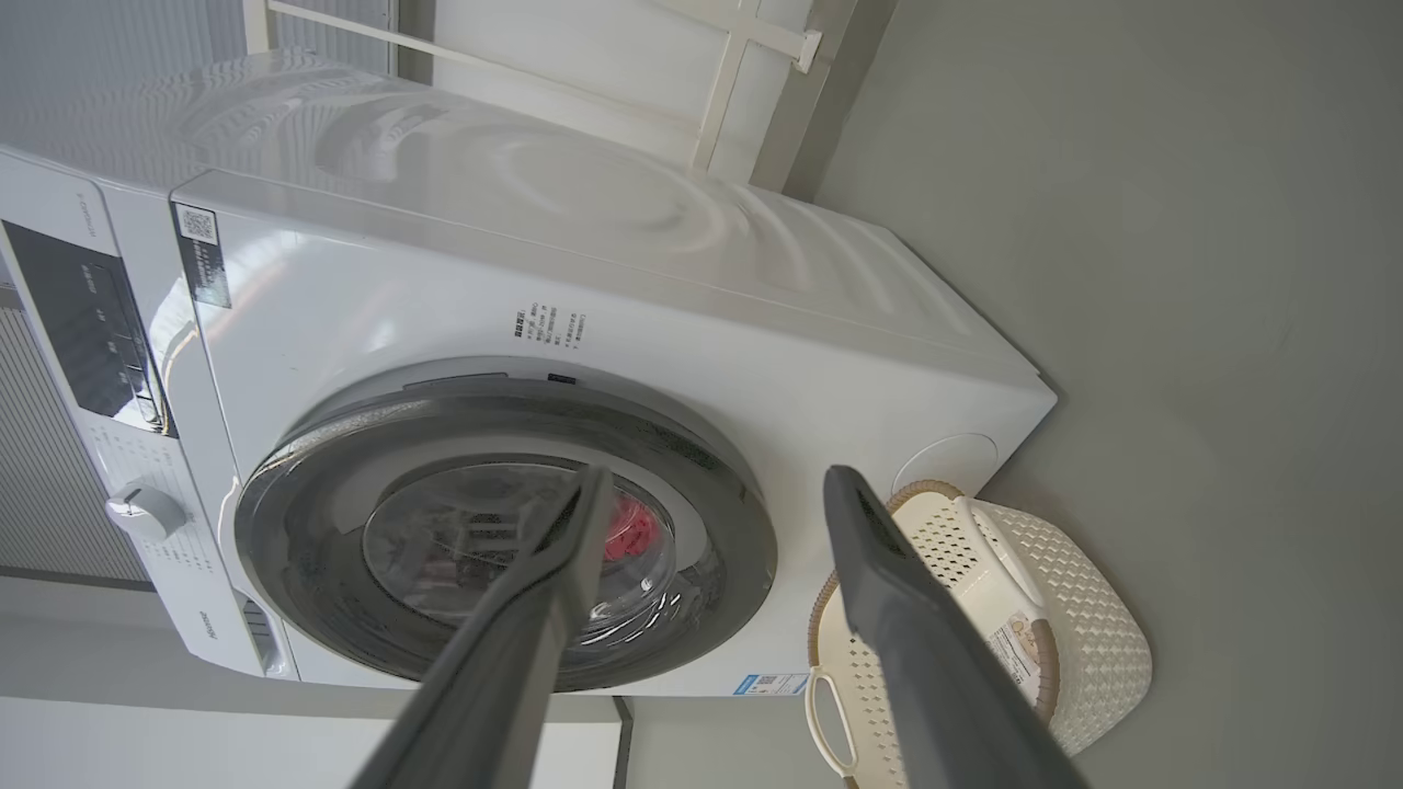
Edge to edge, the round knob spans 54 mm.
The camera sees the round knob at a depth of 427 mm.
